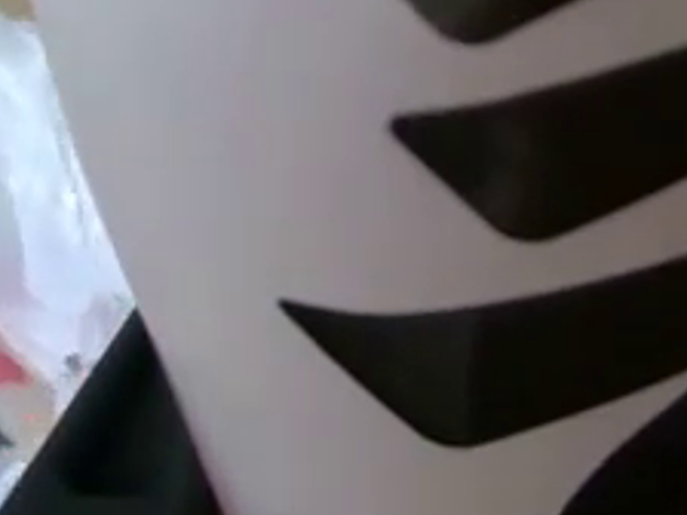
> distance from camera to the spot at pixel [314, 121]?
Approximately 5.0 cm
> distance from camera to the spot at pixel [283, 476]?
Approximately 7.1 cm
> distance from camera to the bottle at [648, 139]?
Approximately 4.7 cm
> distance from camera to the spot at pixel [19, 406]?
Approximately 31.9 cm
> distance from camera to the spot at pixel [427, 298]?
Approximately 5.5 cm
> distance from camera to the spot at pixel [219, 504]?
Approximately 8.6 cm
> camera-to-spot at pixel [23, 298] minus camera-to-spot at pixel [133, 409]?
Approximately 24.2 cm
> How far apart, point to point, are the bottle at [648, 139] and the spot at pixel [283, 476]?
Approximately 3.7 cm
